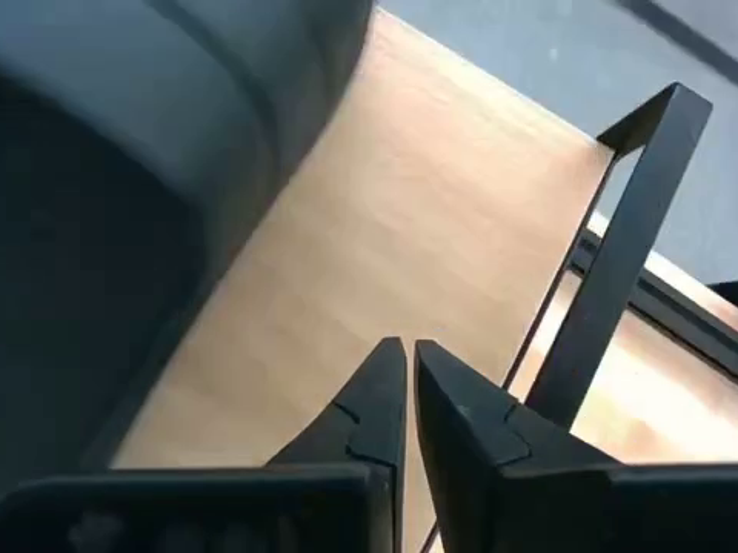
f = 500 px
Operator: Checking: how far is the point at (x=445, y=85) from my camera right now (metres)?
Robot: Around 0.161 metres.
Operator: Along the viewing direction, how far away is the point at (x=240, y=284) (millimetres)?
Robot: The point at (x=240, y=284) sits about 147 millimetres away.
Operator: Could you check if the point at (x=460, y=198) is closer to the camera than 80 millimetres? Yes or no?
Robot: no
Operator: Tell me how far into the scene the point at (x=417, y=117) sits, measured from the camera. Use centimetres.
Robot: About 15.9 centimetres.
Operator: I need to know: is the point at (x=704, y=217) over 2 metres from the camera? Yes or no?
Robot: no
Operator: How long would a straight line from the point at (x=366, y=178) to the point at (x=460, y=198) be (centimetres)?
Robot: 3.0 centimetres
